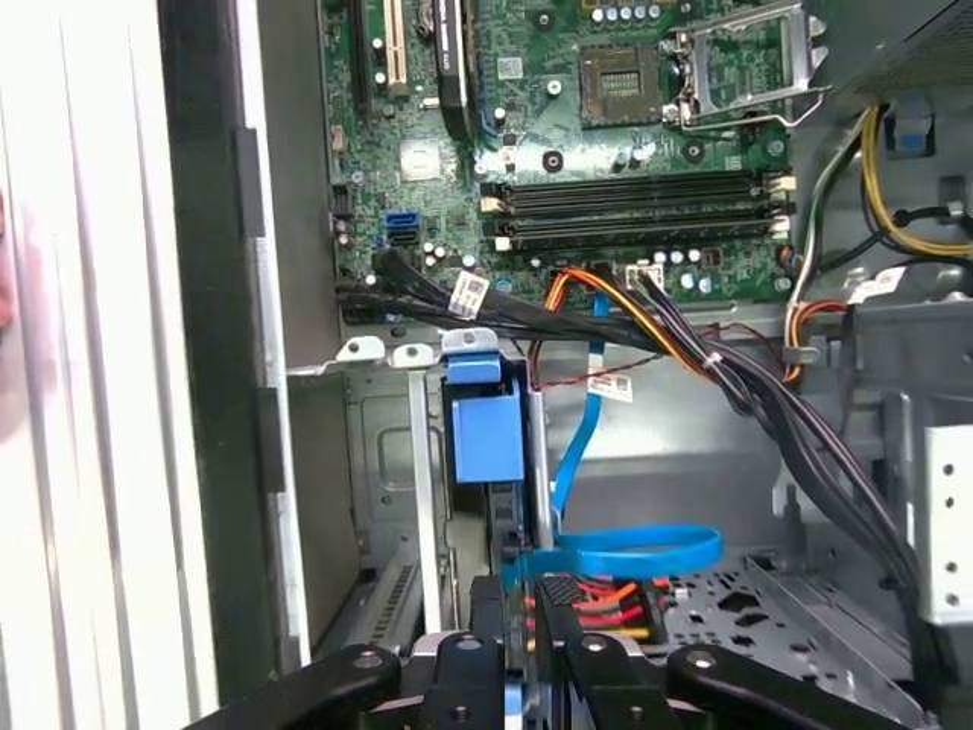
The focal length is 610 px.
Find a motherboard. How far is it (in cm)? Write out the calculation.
Position in the image: (511, 145)
Endpoints: (329, 151), (788, 151)
Span in the image = 788 - 329 = 459 px
Physical span: about 24.5 cm
Distance from the camera = focal length * physical span / span in the image = 610 * 24.5 / 459 = 32.6 cm
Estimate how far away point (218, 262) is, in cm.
17.2
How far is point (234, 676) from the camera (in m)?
0.178
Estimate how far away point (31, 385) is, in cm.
35.8
